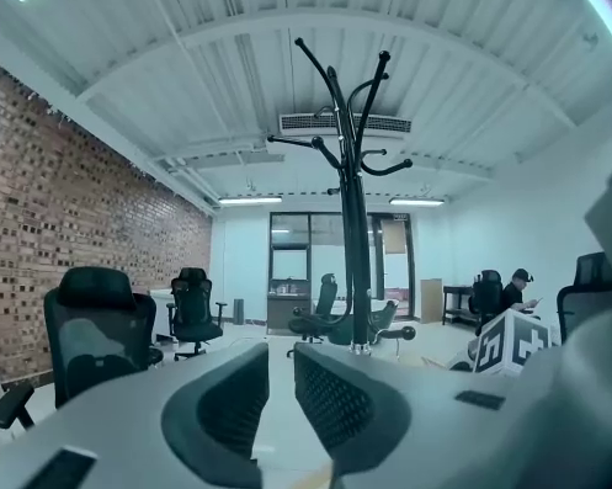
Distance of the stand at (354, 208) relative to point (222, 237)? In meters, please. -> 7.43
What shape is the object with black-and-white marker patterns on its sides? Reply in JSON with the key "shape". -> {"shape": "cube"}
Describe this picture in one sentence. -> A wide-angle view of an office-like room with a dark coat rack in the middle, several black office chairs, a brick wall on the left and a person in a dark cap on the right.
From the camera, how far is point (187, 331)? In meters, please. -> 2.74
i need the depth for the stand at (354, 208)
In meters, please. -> 0.58
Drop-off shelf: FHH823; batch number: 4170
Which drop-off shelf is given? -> The drop-off shelf is FHH823.
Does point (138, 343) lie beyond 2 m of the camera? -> no
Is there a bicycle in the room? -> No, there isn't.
